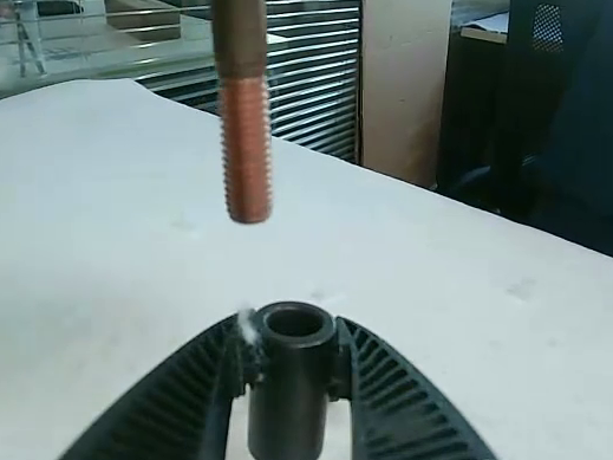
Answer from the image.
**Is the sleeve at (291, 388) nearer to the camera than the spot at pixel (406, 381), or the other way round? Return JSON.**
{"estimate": "spot at pixel (406, 381)"}

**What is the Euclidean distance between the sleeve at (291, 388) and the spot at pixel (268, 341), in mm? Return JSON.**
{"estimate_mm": 13}

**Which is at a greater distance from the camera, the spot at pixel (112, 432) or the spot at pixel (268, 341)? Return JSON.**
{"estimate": "spot at pixel (268, 341)"}

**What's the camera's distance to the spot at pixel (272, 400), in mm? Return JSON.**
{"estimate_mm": 128}

